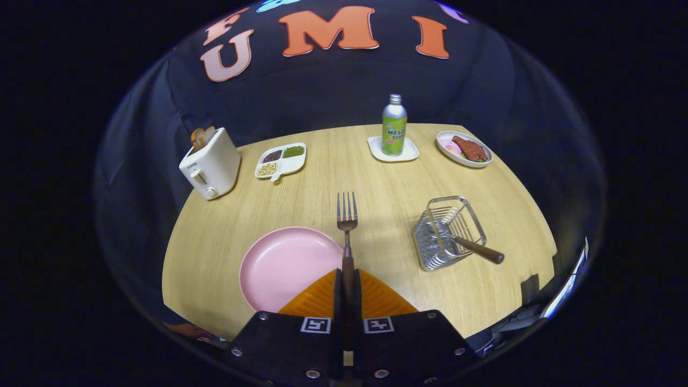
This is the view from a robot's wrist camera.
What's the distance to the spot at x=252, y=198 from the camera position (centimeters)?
It's about 42 centimeters away.
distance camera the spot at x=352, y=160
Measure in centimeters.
Close to 48 centimeters.
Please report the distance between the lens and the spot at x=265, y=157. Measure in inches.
Roughly 21 inches from the viewpoint.
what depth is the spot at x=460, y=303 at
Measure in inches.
8 inches or so.
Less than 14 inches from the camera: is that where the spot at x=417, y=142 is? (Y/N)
N
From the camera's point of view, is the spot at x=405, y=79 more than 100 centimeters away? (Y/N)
N
